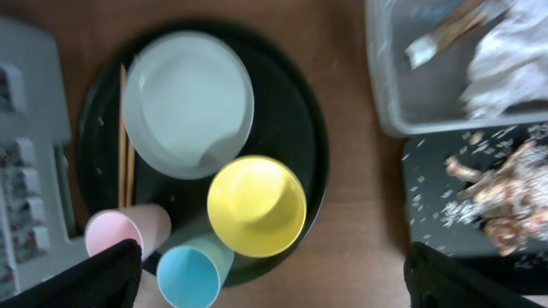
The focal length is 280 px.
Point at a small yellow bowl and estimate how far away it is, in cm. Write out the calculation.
Position in the image: (255, 197)
Edge pixels: (257, 156), (257, 257)
Apparent size = 257 - 156 = 101 px
Physical size: about 12.2 cm
Depth = focal length * physical size / apparent size = 280 * 12.2 / 101 = 33.8 cm
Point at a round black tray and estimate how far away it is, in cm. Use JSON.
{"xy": [288, 136], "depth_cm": 36.2}
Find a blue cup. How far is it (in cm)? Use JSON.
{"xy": [194, 264], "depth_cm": 36.5}
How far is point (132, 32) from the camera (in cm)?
39.8
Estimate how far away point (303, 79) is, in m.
0.349
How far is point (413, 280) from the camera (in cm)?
9.0
